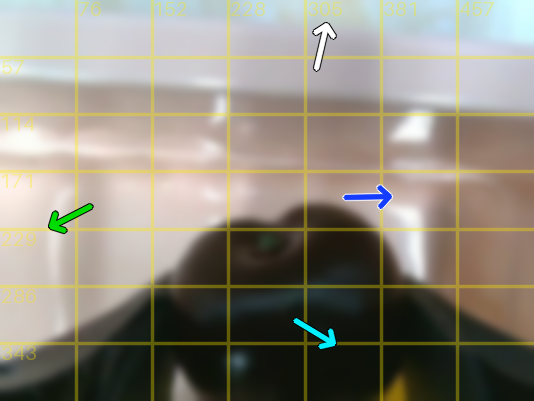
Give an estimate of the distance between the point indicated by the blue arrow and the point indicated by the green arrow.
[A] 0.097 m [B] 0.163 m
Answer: [B]
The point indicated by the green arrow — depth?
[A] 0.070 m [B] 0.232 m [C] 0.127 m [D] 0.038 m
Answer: [B]
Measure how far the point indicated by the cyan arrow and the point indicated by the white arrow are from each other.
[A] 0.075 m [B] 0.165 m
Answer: [B]
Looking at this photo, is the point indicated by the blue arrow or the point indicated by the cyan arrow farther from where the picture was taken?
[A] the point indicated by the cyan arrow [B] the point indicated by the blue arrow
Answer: [B]
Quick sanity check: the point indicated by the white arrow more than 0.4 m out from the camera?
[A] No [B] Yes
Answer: [A]
